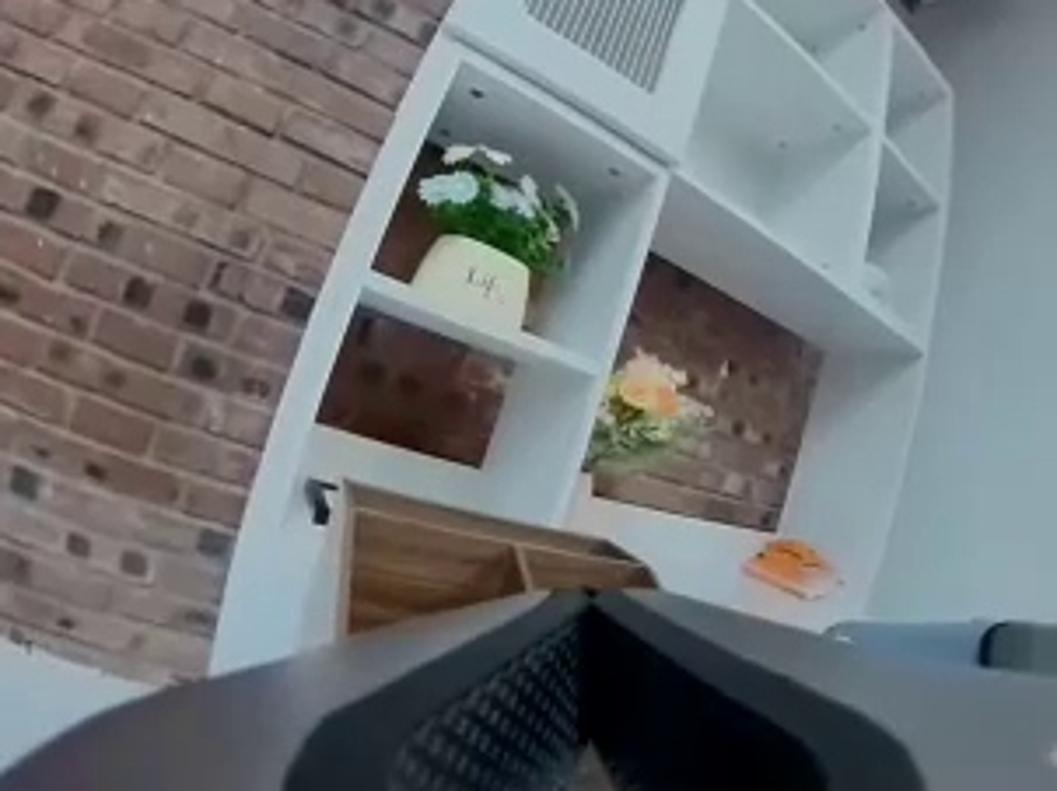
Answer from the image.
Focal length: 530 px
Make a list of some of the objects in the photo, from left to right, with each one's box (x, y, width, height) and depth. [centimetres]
- wooden storage box: [340, 483, 318, 154], 26.0 cm
- white flower pot: [413, 234, 119, 95], 52.8 cm
- yellow flower bouquet: [588, 354, 122, 115], 62.5 cm
- orange snack packet: [746, 539, 94, 63], 89.2 cm

